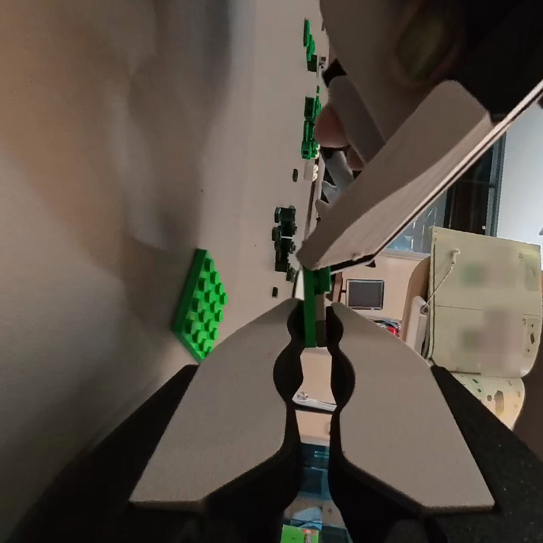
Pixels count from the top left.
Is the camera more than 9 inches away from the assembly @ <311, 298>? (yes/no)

No

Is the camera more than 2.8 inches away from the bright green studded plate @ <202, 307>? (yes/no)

Yes

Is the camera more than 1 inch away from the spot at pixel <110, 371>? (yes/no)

Yes

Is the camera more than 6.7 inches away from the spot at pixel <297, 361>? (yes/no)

No

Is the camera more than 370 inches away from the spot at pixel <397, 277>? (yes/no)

No

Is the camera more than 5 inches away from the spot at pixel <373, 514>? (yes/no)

No

